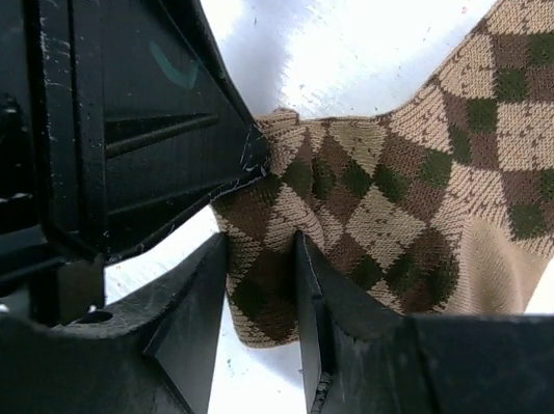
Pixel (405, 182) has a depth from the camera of 147 mm.
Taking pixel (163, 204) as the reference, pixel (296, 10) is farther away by 58 mm.
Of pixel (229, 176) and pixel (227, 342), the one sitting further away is pixel (227, 342).
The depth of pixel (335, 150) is 153 mm.
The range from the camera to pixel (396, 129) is 146 mm.
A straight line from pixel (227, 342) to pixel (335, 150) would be 92 mm long.
